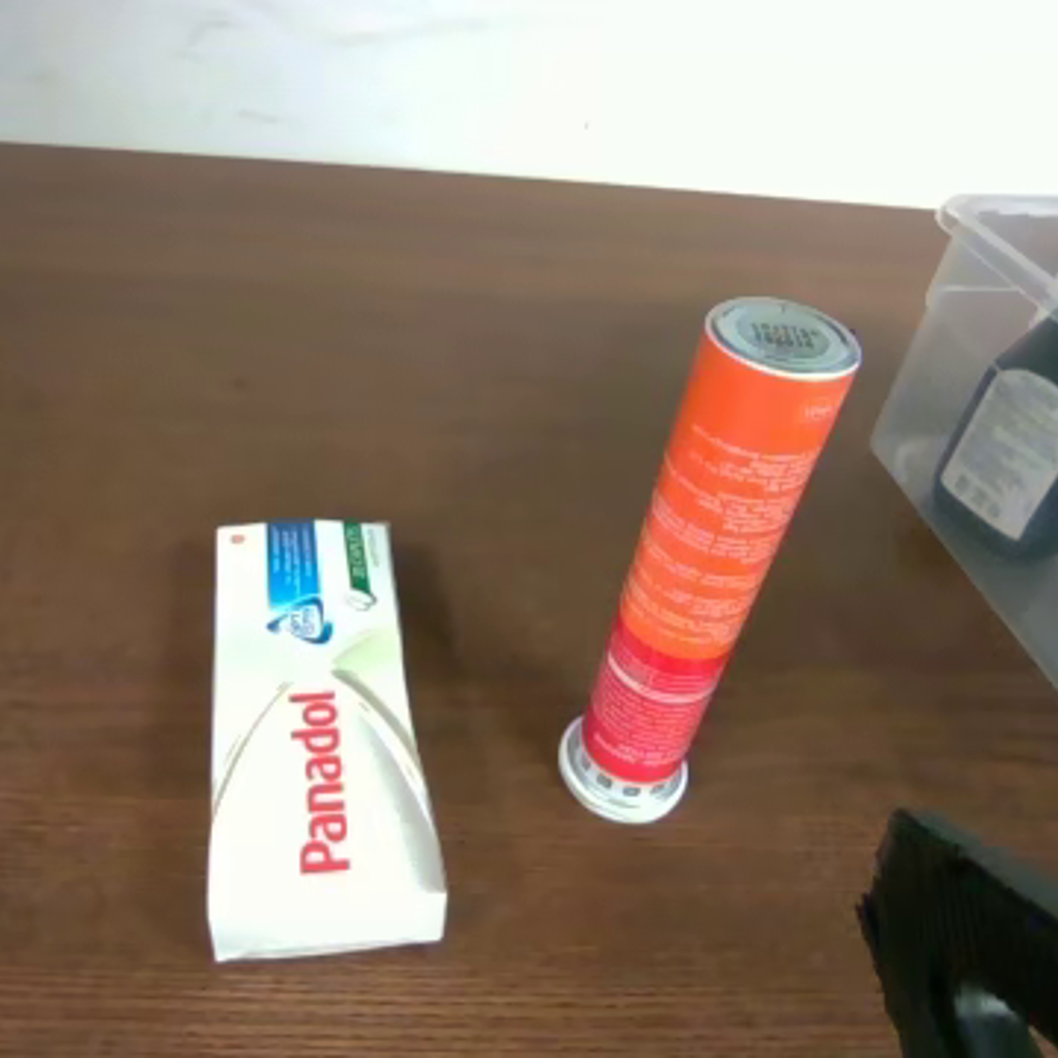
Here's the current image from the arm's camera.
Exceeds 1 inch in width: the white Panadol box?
yes

